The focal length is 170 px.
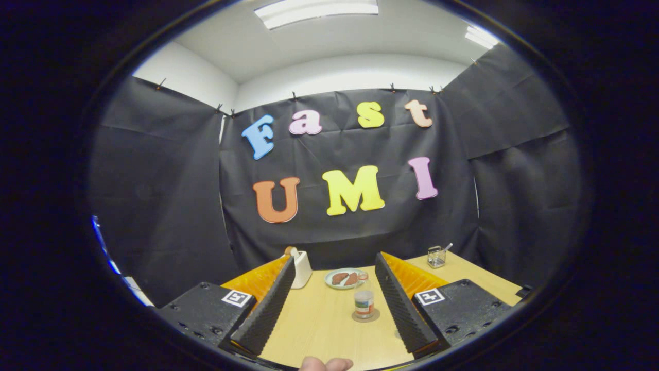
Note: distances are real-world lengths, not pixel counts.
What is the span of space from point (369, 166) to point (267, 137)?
0.76 meters

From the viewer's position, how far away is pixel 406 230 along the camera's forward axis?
96.4cm

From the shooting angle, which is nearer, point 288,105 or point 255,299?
point 255,299

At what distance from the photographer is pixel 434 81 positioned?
1.22 m

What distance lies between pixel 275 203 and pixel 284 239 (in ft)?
0.86

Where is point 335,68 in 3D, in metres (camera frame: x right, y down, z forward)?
(0.024, -1.609, 1.411)

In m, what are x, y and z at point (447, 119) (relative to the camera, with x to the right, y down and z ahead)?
(0.937, -0.689, 1.035)

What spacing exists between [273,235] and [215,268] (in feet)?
1.56

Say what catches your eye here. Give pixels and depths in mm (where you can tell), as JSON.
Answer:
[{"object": "small plate", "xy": [340, 285], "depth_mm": 645}, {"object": "wooden table", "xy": [319, 324]}, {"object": "white cup", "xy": [301, 268], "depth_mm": 698}, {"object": "round coaster", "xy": [374, 317]}, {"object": "small clear holder", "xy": [436, 256]}]

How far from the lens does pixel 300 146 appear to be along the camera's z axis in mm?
1077

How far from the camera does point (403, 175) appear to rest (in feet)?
3.34

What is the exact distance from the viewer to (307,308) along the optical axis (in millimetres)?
495

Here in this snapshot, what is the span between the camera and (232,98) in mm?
1571

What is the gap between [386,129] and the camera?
1.07 m

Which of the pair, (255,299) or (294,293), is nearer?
(255,299)

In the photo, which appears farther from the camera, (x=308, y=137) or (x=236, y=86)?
(x=236, y=86)

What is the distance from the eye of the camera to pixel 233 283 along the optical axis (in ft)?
0.27

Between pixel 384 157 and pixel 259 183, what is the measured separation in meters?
0.84
